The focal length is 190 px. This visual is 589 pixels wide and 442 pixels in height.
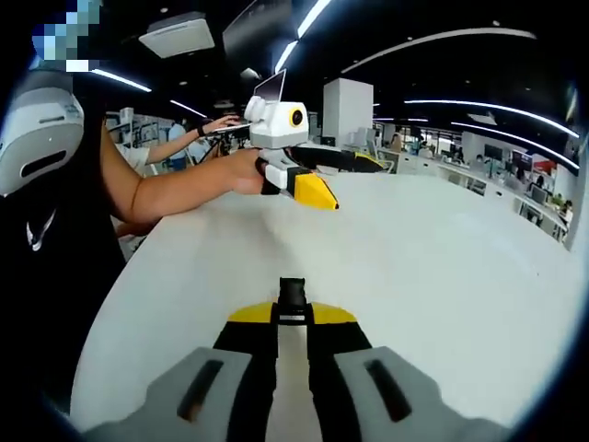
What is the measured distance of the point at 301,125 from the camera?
0.847 feet

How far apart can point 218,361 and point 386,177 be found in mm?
794

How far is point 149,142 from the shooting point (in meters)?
4.392

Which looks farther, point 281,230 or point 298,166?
point 281,230

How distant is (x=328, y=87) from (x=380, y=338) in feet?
19.036

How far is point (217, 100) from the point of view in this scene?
17.437 ft

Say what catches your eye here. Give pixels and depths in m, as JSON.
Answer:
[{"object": "black buckle", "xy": [292, 295], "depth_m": 0.134}]

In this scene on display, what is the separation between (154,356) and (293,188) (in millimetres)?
212

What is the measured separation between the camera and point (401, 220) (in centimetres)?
33.0

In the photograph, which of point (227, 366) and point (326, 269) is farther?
point (326, 269)

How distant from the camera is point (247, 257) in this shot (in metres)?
0.233

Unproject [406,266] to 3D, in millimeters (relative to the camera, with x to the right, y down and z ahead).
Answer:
(140, 59, 206)

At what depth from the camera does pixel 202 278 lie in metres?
0.191

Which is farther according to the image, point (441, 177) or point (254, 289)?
point (441, 177)

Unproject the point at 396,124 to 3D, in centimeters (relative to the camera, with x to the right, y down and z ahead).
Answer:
(324.2, -298.4, 496.7)

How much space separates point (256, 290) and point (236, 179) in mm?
195

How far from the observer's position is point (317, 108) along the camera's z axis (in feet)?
18.029

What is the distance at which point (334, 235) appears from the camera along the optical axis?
0.284 metres
